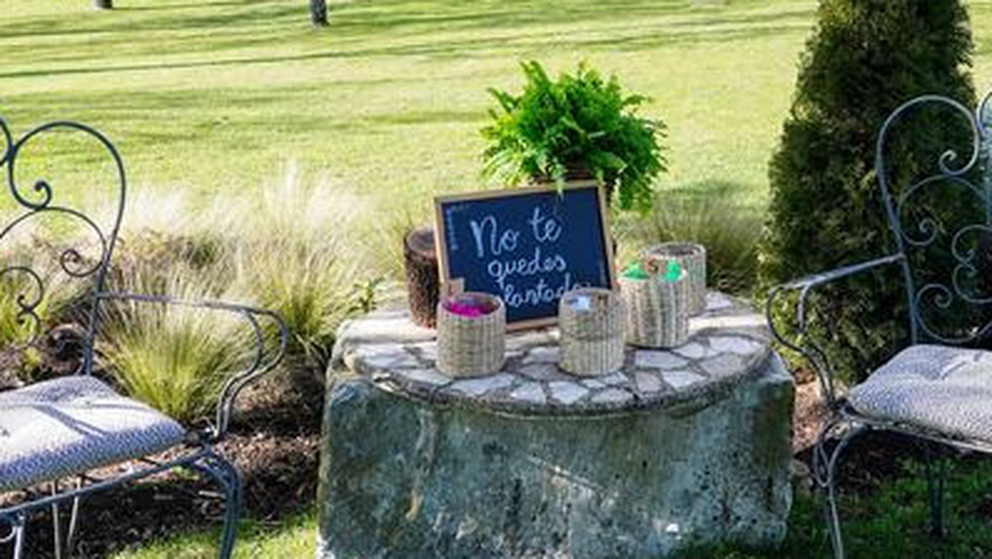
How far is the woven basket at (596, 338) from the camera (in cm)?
340.2
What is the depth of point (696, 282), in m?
3.832
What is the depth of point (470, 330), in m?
3.385
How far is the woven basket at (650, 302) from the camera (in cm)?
361.5
